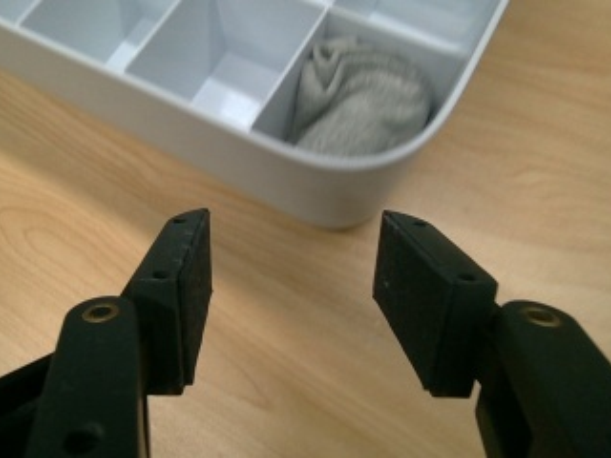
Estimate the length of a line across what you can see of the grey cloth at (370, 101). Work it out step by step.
Actual span ≈ 5.5 cm
Opposite edges: (300, 87), (428, 113)
Span in pixels = √((428 − 300)² + (113 − 87)²) = 131 px
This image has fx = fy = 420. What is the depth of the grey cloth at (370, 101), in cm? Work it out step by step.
Distance from the camera = focal length × actual span / span in pixels = 420 × 5.5 / 131 = 17.6 cm
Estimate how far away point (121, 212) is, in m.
0.214
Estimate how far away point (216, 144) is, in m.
0.153
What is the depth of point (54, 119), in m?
0.237
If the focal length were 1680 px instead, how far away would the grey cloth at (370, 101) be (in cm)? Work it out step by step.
Distance from the camera = focal length × actual span / span in pixels = 1680 × 5.5 / 131 = 70.5 cm
